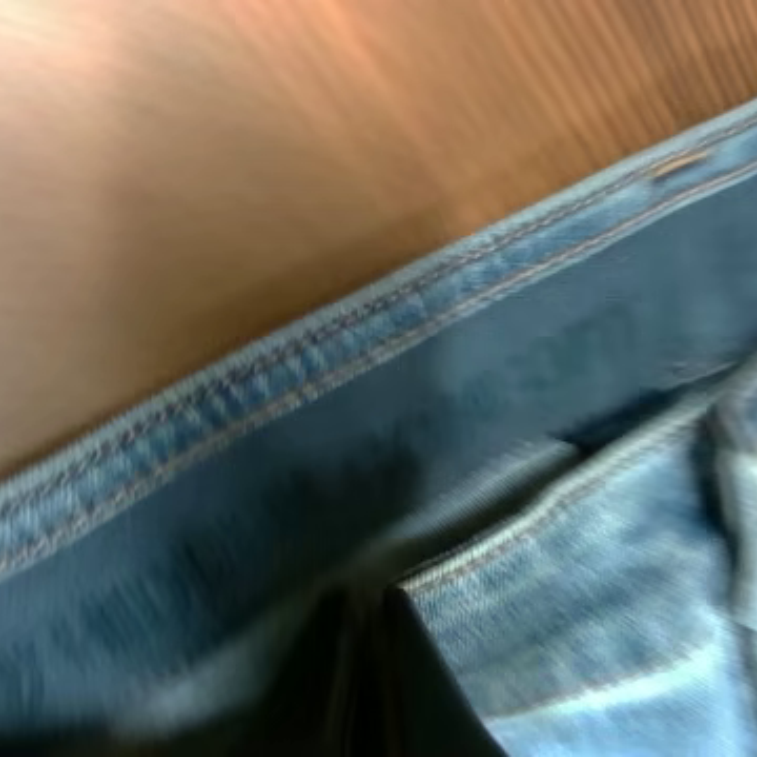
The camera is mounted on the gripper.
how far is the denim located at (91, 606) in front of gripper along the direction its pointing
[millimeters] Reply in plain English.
The forward distance from the fingertips along the gripper's axis to the denim located at (91, 606) is 6 mm.

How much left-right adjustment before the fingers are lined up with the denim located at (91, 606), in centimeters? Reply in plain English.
The side offset from the fingertips to the denim located at (91, 606) works out to 4.1 cm to the left.

